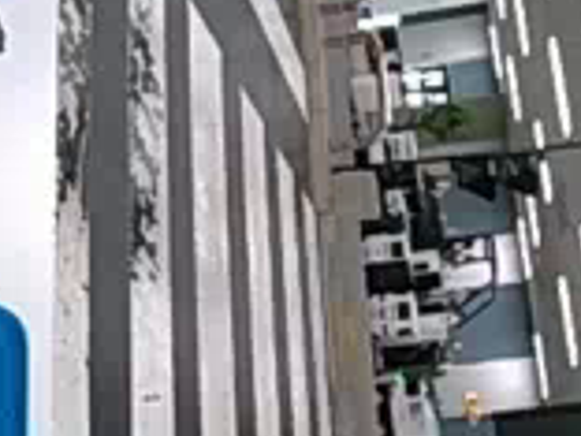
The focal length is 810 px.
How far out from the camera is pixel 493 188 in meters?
7.23

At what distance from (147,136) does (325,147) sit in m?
4.06

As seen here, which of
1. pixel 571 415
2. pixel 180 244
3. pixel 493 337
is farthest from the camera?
pixel 493 337

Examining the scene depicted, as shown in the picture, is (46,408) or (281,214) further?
(281,214)

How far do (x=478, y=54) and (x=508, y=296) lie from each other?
236.0cm

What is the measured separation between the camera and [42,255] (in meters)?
0.72

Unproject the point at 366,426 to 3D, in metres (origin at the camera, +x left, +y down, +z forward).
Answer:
(-0.698, 1.911, 7.288)

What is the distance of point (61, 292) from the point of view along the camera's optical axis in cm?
235.7

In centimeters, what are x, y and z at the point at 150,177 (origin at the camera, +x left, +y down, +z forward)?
(55.0, -15.8, 321.5)

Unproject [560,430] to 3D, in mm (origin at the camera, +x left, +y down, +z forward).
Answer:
(-564, 445, 1659)

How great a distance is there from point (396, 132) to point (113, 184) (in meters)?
5.28

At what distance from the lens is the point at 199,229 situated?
375.4cm

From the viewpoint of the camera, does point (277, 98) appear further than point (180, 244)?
Yes

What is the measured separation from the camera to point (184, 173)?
3655mm

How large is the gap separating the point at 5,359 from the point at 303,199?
608.4 centimetres

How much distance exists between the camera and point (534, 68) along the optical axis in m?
7.36

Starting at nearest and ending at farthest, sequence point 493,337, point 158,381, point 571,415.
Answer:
point 571,415
point 158,381
point 493,337

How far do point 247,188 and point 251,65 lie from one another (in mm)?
962

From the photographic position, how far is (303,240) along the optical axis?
6371 millimetres

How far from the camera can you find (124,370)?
2.72 metres

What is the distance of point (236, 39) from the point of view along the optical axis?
5.00 metres

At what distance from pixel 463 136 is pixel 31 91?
7210 mm

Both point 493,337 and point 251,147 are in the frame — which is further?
point 493,337
